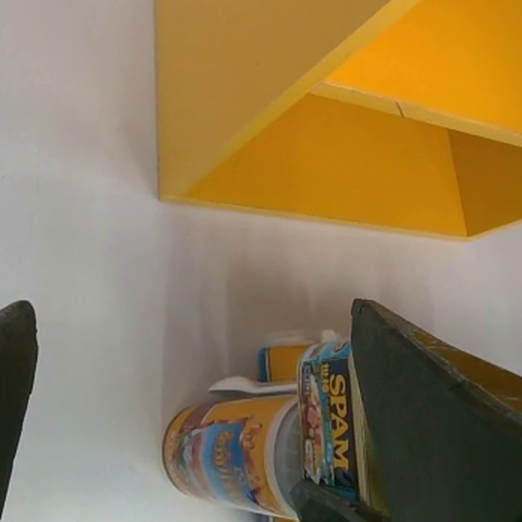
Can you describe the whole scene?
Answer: A shelf unit with open compartments stands on a pale surface at the top of the photo. Near the bottom are a cylindrical container with a colourful label and a SPAM tin, partly hidden by a dark gripper finger. Another dark finger is visible at the left edge.
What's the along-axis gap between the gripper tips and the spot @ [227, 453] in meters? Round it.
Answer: Roughly 0.04 m.
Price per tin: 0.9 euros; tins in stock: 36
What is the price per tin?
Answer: The price per tin is 0.9 euros.
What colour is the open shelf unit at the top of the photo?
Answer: The shelf unit is yellow.
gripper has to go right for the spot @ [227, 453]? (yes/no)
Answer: Yes.
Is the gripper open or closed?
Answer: It is open.
